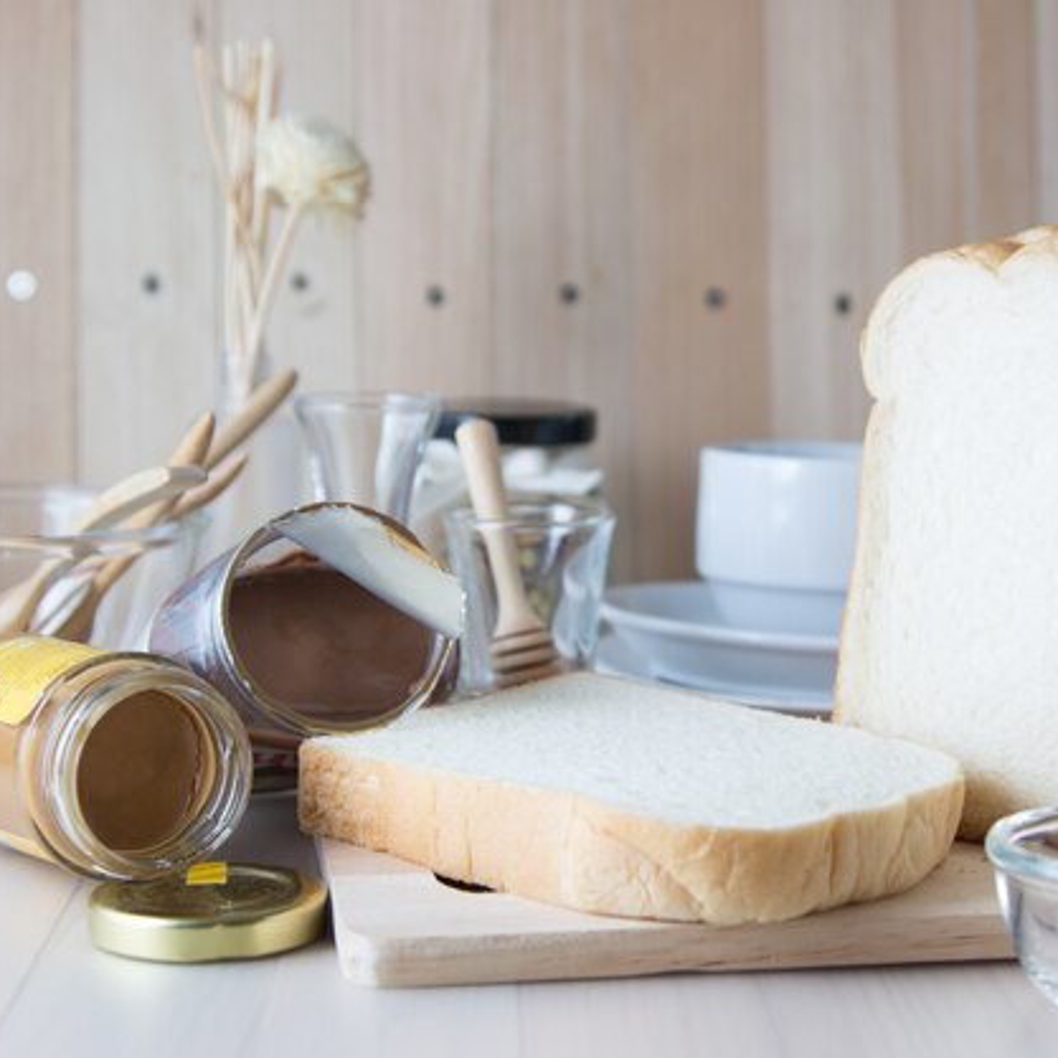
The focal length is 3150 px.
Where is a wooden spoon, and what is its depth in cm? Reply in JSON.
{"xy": [41, 579], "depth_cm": 73.2}
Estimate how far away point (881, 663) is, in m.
0.696
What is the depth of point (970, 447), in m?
0.683
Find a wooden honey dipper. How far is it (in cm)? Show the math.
Location: (513, 605)
Opposite edges: (473, 419), (529, 681)
Apparent size = √((529 − 473)² + (681 − 419)²) = 268 px
Real size ≈ 6.5 cm
Depth = focal length × real size / apparent size = 3150 × 6.5 / 268 = 76.4 cm
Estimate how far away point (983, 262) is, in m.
0.685
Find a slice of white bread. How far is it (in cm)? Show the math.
Location: (640, 803)
Opposite edges: (300, 777), (955, 823)
Apparent size = √((955 − 300)² + (823 − 777)²) = 657 px
Real size ≈ 12.9 cm
Depth = focal length × real size / apparent size = 3150 × 12.9 / 657 = 61.8 cm
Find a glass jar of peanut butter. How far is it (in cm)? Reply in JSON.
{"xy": [82, 757], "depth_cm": 61.9}
